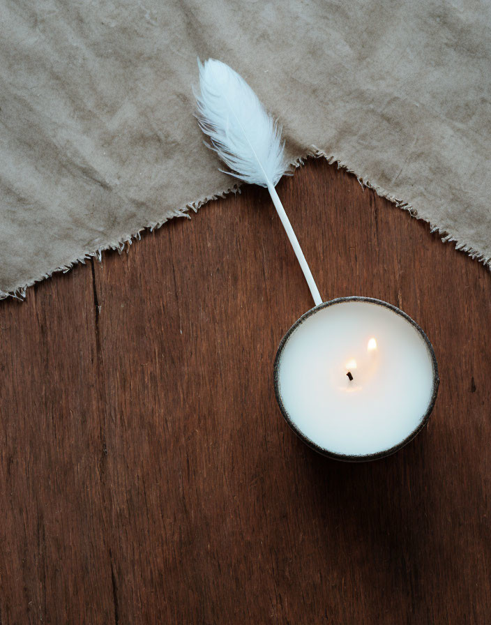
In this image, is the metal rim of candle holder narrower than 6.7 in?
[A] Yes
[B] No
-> [A] Yes
